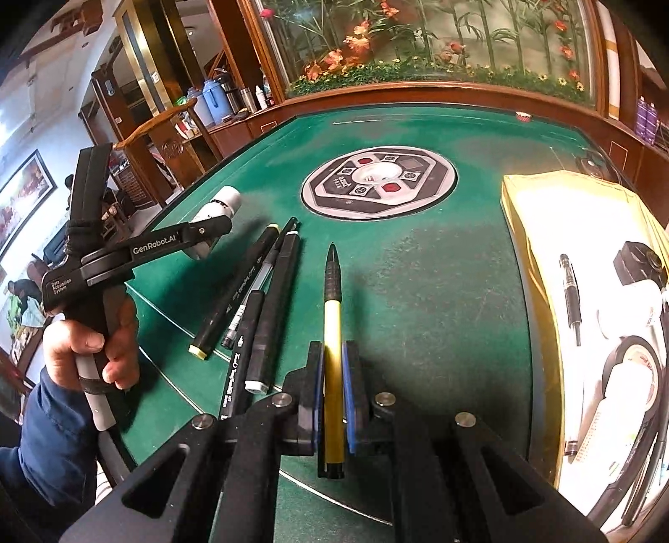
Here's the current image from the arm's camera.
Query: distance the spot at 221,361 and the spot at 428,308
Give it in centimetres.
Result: 15.3 centimetres
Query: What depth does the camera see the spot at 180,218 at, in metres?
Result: 0.390 metres
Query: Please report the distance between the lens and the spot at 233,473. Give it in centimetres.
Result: 4.3 centimetres
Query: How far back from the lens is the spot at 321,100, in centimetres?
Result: 119.0 centimetres
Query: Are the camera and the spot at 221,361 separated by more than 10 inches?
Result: No
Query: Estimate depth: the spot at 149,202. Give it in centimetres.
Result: 300.8 centimetres
